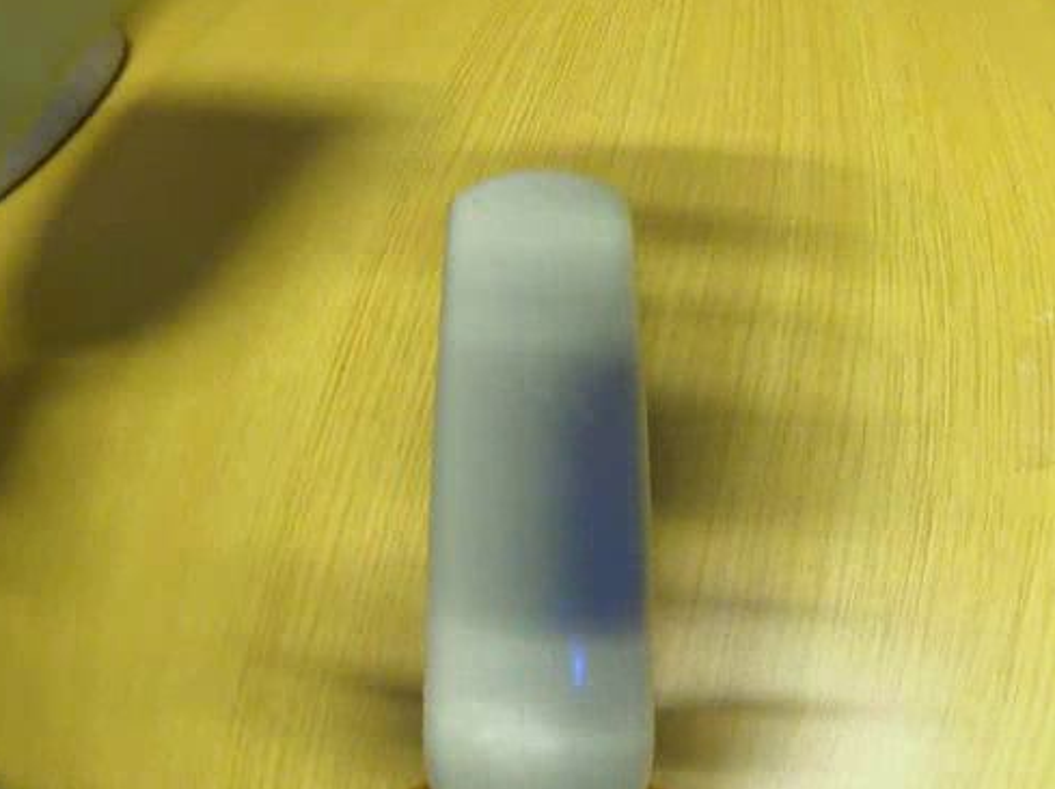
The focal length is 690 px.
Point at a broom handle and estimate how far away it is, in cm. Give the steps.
Position in the image: (536, 565)
Opposite edges: (426, 713), (652, 713)
Apparent size = 652 − 426 = 226 px
True size ≈ 3.5 cm
Distance from the camera = focal length × true size ÷ apparent size = 690 × 3.5 ÷ 226 = 10.7 cm
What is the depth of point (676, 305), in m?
0.194
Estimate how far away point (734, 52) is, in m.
0.209
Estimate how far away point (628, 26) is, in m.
0.220
